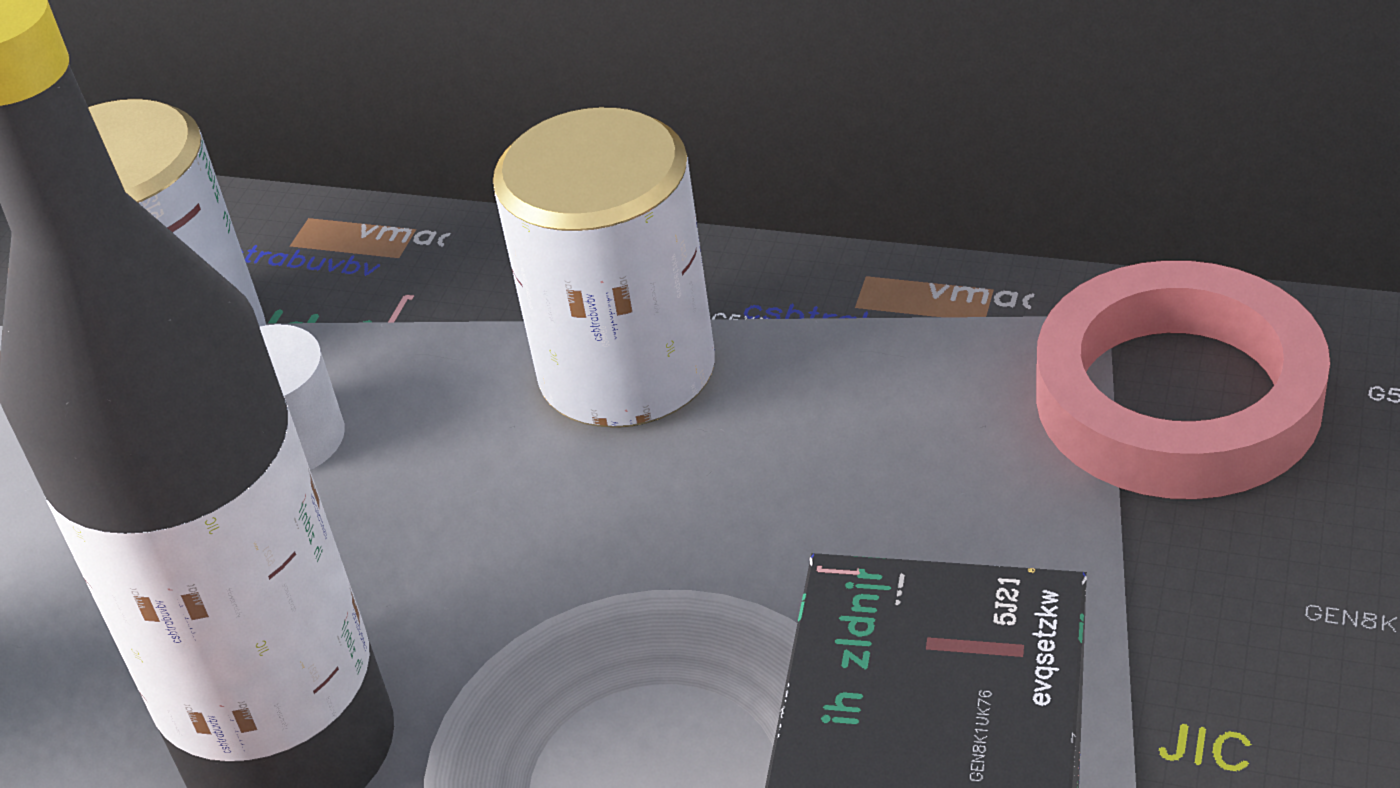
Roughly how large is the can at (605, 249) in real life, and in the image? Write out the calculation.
True size ≈ 12.6 cm
Edge pixels: (578, 110), (640, 424)
Apparent size = √((640 - 578)² + (424 - 110)²) = 320 px
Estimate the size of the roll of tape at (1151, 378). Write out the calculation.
True size ≈ 10.7 cm
Edge pixels: (1037, 377), (1326, 382)
Apparent size = √((1326 - 1037)² + (382 - 377)²) = 289 px
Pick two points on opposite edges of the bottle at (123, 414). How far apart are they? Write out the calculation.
True size ≈ 7.3 cm
Edge pixels: (23, 450), (271, 362)
Apparent size = √((271 - 23)² + (450 - 362)²) = 263 px
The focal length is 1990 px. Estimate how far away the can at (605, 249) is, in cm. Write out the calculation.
Depth = focal length · true size / apparent size = 1990 · 12.6 / 320 = 78.4 cm
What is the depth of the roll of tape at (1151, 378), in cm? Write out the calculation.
Depth = focal length · true size / apparent size = 1990 · 10.7 / 289 = 73.7 cm
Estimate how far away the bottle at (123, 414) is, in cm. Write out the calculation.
Depth = focal length · true size / apparent size = 1990 · 7.3 / 263 = 55.2 cm
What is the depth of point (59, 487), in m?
0.569
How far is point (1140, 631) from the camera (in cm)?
70.0
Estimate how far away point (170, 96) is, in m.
1.310
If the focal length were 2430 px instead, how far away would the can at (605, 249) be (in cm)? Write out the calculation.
Depth = focal length · true size / apparent size = 2430 · 12.6 / 320 = 95.7 cm
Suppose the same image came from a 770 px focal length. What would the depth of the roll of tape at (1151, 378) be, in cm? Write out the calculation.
Depth = focal length · true size / apparent size = 770 · 10.7 / 289 = 28.5 cm
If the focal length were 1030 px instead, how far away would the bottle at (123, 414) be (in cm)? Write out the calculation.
Depth = focal length · true size / apparent size = 1030 · 7.3 / 263 = 28.6 cm
